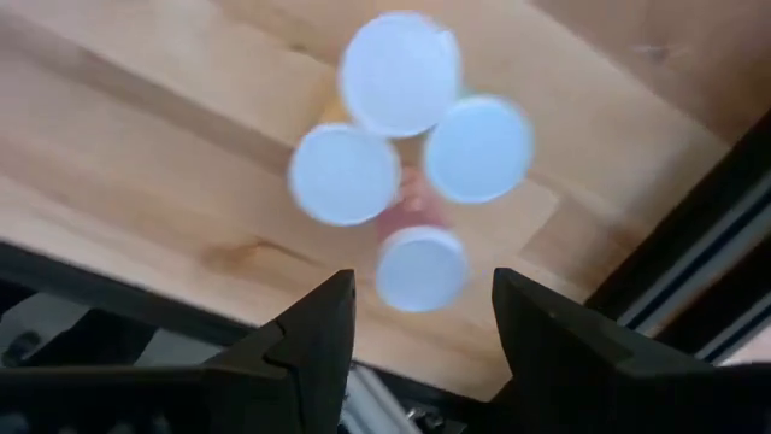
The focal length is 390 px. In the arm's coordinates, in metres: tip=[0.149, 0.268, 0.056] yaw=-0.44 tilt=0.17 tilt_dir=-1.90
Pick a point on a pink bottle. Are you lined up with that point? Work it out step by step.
Pink bottle: at (422, 276)
Going straight down, the gripper lands at: (430, 273)
Offset right in the picture ~ -0.002 m
Offset up in the picture ~ 0.000 m
Picture right, in the arm's axes = (cos(yaw), sin(yaw)) = (cos(-0.44), sin(-0.44)) = (0.905, -0.426)
Picture up, in the arm's axes = (-sin(yaw), cos(yaw)) = (0.426, 0.905)
Move = offset right * picture right + offset up * picture up = -0.002 * (0.905, -0.426) + 0.000 * (0.426, 0.905) = (-0.002, 0.001) m
Goal = tip + move = (0.149, 0.268) + (-0.002, 0.001) = (0.147, 0.269) m
Distance to move = sqrt((-0.002)**2 + 0.001**2) = 0.002 m
Lined up (within 0.02 m)? 0.002 < 0.02, so yes
